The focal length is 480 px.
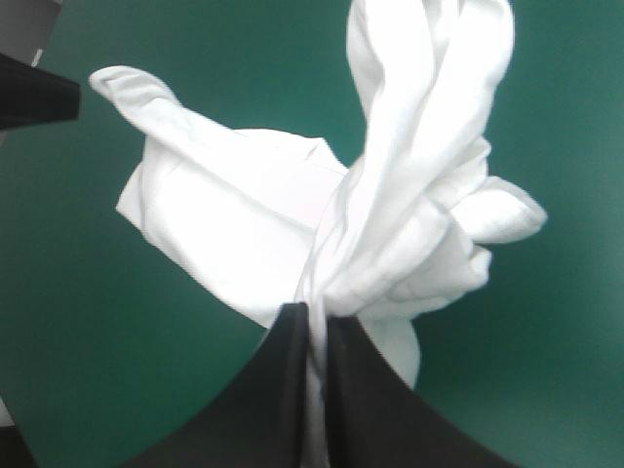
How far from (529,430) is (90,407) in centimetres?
40.9

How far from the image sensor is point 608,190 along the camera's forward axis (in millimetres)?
262

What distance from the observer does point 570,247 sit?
0.875 feet

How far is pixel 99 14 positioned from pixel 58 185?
236 mm

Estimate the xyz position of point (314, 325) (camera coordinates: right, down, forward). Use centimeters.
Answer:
(0.1, 2.7, 11.6)

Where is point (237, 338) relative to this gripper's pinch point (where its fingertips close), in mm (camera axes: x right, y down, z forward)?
(-60, 70, 265)

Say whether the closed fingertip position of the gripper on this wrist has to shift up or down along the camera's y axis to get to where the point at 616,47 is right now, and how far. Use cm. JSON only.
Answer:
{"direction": "up", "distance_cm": 12.5}

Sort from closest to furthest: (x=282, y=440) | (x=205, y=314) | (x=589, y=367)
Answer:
(x=282, y=440) < (x=589, y=367) < (x=205, y=314)

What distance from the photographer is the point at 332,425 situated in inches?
3.63

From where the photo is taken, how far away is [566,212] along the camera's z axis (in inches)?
10.69

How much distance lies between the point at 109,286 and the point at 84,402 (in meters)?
0.12

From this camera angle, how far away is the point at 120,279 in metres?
0.50

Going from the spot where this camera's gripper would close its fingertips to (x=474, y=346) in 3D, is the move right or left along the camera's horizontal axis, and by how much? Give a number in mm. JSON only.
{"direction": "right", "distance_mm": 94}

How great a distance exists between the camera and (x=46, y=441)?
0.51 metres

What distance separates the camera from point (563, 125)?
0.924 ft

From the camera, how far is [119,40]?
1.984ft

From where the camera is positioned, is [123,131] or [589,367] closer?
[589,367]

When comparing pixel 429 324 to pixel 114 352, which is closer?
pixel 429 324

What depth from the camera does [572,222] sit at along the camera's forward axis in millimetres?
269

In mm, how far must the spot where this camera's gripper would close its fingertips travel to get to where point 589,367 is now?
197

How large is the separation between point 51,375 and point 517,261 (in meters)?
0.50

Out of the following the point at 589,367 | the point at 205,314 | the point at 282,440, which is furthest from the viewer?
the point at 205,314

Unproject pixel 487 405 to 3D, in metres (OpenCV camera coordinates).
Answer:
(0.099, 0.109, 0.272)

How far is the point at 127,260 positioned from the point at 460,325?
1.145 ft

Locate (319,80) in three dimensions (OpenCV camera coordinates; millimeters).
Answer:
(7, -109, 402)

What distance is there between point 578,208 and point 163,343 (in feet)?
1.15

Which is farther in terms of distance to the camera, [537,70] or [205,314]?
[205,314]
